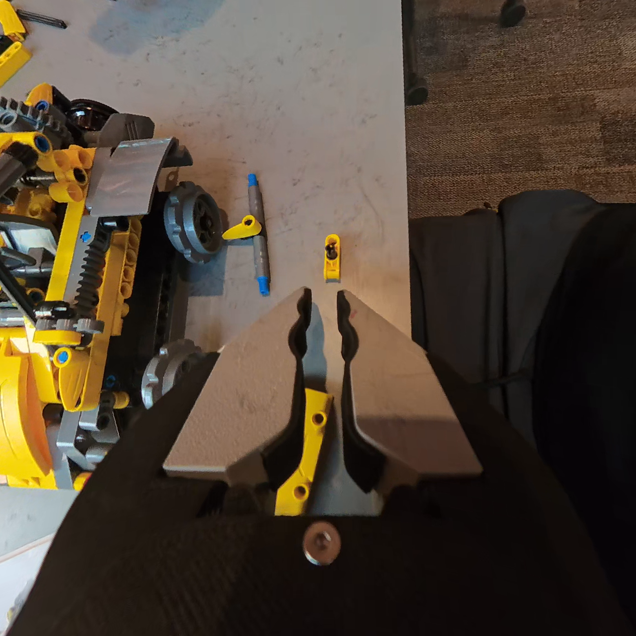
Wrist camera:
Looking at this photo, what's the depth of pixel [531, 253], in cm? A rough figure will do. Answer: 25 centimeters
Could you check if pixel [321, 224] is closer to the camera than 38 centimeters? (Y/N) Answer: Y
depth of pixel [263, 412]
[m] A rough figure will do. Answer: 0.08 meters
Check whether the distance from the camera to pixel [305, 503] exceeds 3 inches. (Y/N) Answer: Y
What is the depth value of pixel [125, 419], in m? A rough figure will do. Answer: 0.17 meters
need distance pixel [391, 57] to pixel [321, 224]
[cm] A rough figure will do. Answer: 12 centimeters
